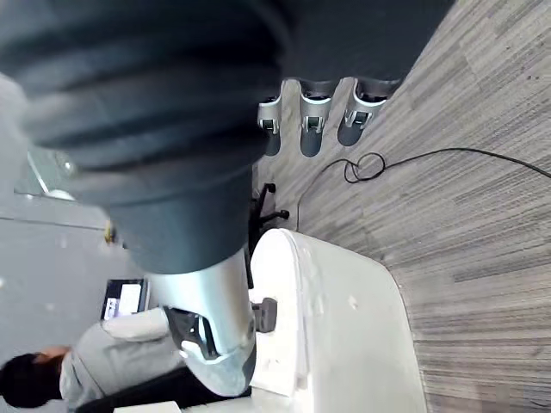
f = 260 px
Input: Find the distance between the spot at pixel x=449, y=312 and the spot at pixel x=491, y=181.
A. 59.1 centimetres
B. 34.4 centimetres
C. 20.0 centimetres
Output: B
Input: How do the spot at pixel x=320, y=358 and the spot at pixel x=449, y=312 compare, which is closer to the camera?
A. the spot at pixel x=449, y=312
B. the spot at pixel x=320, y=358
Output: B
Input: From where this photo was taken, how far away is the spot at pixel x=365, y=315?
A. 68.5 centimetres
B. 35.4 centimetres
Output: A
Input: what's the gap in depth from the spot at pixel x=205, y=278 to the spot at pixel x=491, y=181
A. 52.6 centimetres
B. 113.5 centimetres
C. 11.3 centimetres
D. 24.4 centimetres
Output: A
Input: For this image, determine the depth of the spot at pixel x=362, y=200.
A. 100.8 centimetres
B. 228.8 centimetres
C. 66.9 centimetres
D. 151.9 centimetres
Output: A
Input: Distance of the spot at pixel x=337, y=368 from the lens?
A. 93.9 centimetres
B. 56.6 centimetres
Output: B
